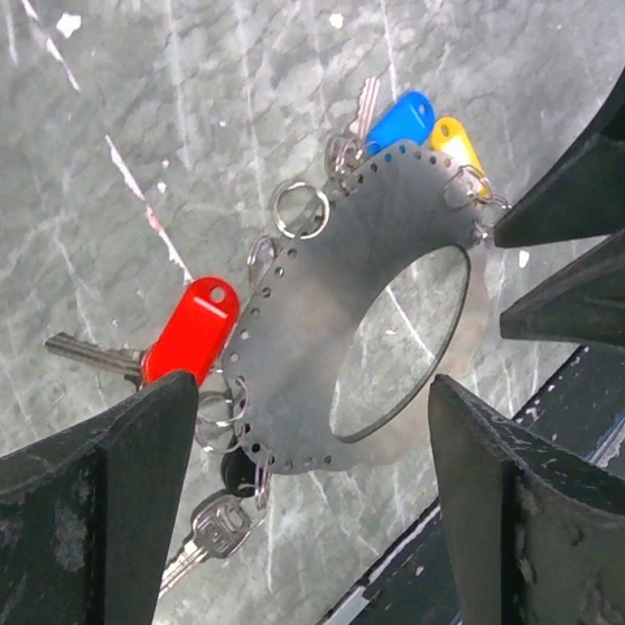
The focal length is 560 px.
**The blue-tagged key seen at (x=405, y=123) — depth?**
~26 centimeters

**The silver key seen at (x=117, y=361) — depth?**
~20 centimeters

**The red tag seen at (x=190, y=344) — depth?**
~21 centimeters

**The yellow tag seen at (x=447, y=139) — depth?**
~28 centimeters

